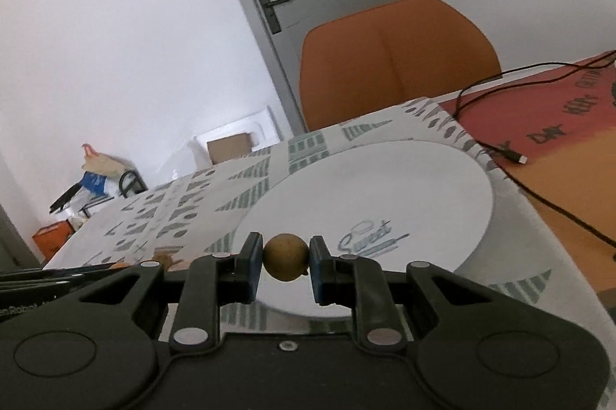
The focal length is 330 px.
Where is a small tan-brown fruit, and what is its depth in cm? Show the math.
Position in the image: (286, 256)
Opposite edges: (285, 233), (285, 281)
Apparent size = 281 - 233 = 48 px
True size ≈ 1.9 cm
Distance = focal length · true size / apparent size = 330 · 1.9 / 48 = 13.1 cm
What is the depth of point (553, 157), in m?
0.24
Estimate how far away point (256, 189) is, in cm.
41.1
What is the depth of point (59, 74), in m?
1.65
